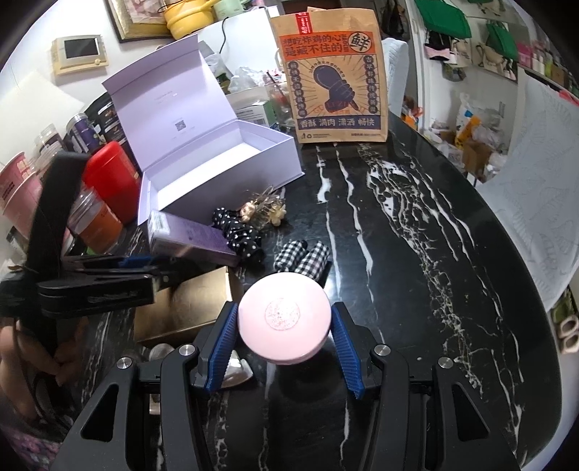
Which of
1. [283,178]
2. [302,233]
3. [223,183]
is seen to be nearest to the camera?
[302,233]

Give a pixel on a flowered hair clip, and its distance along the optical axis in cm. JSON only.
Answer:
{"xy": [261, 210], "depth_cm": 22.8}

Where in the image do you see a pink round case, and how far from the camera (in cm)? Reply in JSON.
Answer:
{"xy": [284, 317], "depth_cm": 10.8}

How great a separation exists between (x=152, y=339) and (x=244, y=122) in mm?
390

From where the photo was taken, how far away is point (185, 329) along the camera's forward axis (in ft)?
0.472

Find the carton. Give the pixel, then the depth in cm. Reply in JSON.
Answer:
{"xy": [192, 239], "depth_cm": 17.7}

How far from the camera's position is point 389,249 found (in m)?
0.189

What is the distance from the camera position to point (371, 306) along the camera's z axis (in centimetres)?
16.1

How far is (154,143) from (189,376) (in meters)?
0.447

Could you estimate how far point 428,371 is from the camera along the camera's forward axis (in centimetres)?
6.2

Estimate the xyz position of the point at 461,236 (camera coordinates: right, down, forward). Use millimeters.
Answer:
(179, -12, 174)

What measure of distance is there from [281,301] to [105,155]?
39.4cm

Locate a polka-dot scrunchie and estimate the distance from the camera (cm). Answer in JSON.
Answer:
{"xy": [239, 232], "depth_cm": 21.2}

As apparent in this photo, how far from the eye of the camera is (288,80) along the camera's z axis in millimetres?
276

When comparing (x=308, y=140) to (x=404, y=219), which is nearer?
(x=404, y=219)

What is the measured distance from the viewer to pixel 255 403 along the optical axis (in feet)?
0.434

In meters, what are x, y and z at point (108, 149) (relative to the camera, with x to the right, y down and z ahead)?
(-0.312, -0.172, 0.271)

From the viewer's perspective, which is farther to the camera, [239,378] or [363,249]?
[363,249]

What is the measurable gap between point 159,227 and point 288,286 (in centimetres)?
11.4

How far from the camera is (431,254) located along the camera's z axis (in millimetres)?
173

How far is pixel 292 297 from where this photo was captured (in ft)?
0.374

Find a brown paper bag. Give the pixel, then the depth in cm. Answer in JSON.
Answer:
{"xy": [333, 73], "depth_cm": 25.2}
